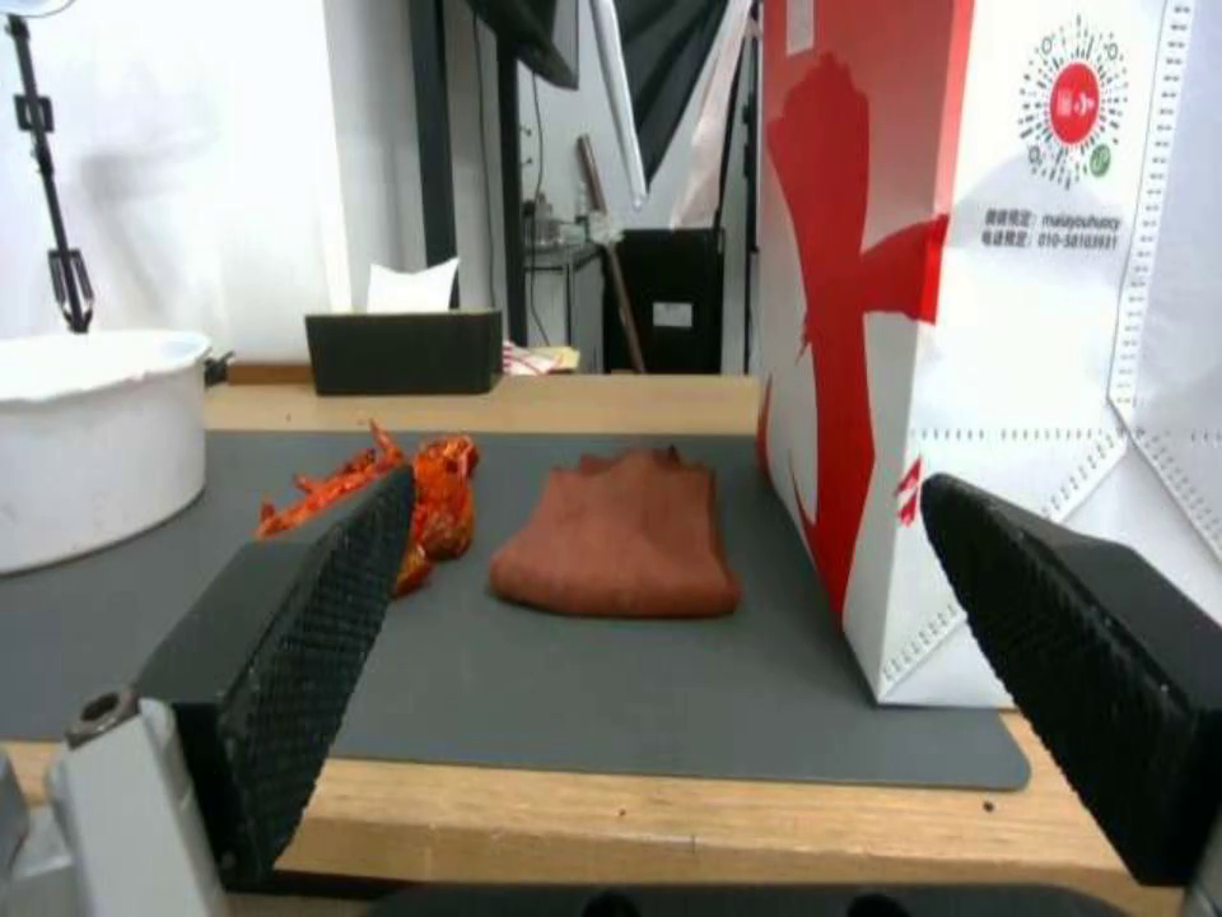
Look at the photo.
Width-wise, the round red logo comes in at 1.8 cm.
Straight-line distance, the round red logo to the bag: 6.4 cm.
